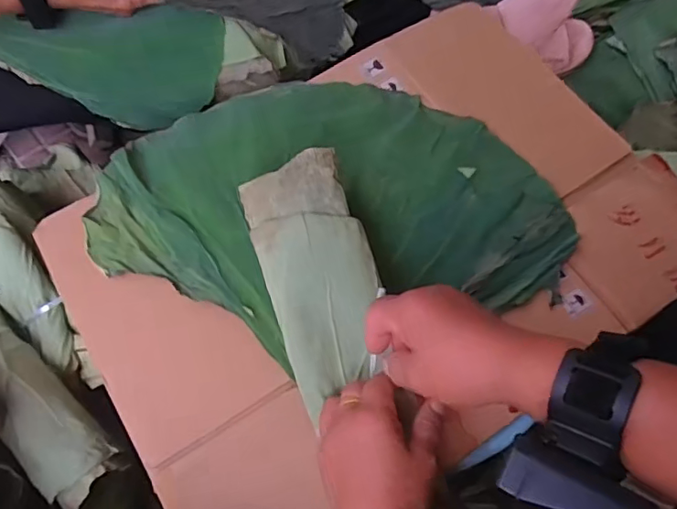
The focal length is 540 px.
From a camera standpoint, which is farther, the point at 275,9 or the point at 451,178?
the point at 275,9

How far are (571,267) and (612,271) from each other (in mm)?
38

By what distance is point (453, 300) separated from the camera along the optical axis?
1.084 ft

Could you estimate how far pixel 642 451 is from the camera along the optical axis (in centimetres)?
25.7

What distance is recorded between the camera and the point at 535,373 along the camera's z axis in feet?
0.954

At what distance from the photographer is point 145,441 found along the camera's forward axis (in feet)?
1.423

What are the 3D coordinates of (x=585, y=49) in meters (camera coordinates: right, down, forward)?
(0.407, -0.337, 0.890)

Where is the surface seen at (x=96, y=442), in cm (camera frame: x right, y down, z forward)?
(-20.2, 15.7, 44.9)

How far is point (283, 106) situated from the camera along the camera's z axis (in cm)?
56.0

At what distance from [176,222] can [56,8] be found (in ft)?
0.835

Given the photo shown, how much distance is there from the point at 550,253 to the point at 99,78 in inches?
20.18

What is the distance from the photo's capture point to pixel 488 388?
0.988 ft

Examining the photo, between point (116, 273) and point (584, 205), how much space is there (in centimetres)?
44.2

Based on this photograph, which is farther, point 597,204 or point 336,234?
point 597,204

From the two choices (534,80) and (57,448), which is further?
(534,80)

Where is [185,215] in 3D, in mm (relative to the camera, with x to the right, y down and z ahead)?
(-147, -37, 517)

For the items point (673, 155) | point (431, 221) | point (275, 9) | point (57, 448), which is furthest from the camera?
point (673, 155)

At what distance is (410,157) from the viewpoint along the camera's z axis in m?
0.538

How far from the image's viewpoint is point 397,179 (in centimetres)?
53.3

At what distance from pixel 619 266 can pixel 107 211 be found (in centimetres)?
48.2

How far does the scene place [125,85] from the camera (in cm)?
61.3

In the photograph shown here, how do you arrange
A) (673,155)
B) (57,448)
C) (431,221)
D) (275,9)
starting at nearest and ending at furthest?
(57,448) → (431,221) → (275,9) → (673,155)

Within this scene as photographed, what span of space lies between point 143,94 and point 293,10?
0.690 ft
